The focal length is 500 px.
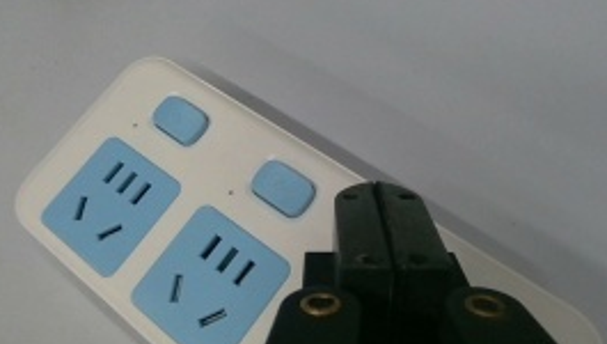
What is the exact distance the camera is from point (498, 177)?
160mm

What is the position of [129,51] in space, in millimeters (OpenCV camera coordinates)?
(-72, -50, 210)

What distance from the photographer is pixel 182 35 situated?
0.208 m

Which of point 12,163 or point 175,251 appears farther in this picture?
point 12,163

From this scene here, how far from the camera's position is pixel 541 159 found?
0.159 metres

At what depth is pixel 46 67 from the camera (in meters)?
0.216

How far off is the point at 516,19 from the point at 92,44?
0.562 ft

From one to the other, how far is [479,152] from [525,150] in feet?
0.048

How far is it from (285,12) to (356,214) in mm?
133

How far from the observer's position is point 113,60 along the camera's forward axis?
0.210 meters

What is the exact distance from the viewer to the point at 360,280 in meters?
0.075

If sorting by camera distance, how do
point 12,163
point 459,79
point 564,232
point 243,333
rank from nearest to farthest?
point 243,333, point 564,232, point 459,79, point 12,163

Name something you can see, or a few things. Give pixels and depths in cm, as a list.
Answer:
- blue button [282, 186]: 14.1 cm
- power strip [113, 244]: 14.6 cm

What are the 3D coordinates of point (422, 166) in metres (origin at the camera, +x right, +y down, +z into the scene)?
(0.040, -0.002, 0.167)

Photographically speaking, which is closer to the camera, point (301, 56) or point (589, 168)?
point (589, 168)

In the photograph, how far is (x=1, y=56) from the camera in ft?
0.736

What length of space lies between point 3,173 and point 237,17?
0.365 ft

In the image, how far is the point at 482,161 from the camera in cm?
16.3
